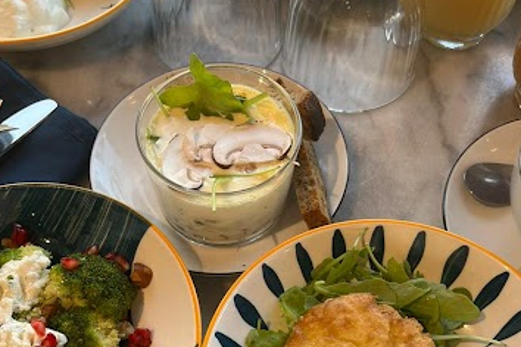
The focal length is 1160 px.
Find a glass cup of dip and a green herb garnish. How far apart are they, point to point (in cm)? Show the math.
Glass cup of dip: pixel (222, 158), depth ≈ 62.7 cm
Green herb garnish: pixel (387, 291), depth ≈ 58.5 cm
Offset across the image ≈ 11.0 cm
Depth offset = 62.7 − 58.5 = 4.2 cm
Distance = √(offset across the image² + depth offset²) = √(11.0² + 4.2²) = 11.8 cm
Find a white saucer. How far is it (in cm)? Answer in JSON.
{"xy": [143, 199], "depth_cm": 67.0}
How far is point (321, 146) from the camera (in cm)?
67.5
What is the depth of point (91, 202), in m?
0.63
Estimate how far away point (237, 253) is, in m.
0.65
